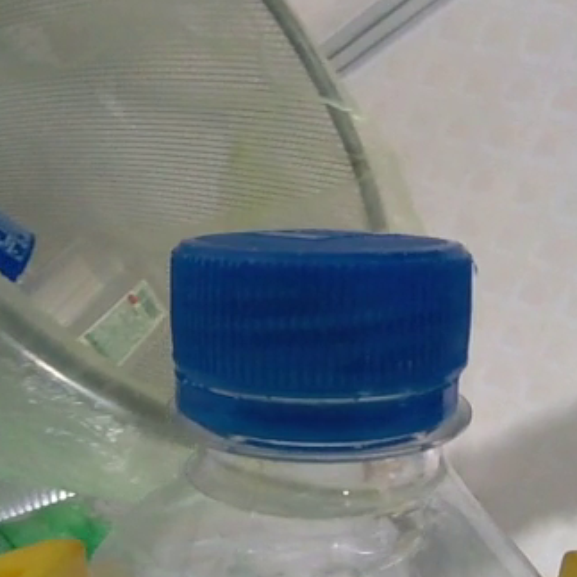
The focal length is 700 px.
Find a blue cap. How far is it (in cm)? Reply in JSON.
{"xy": [324, 334], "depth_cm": 7.7}
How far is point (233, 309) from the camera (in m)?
0.080
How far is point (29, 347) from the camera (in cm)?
15.2
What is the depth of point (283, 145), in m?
0.356
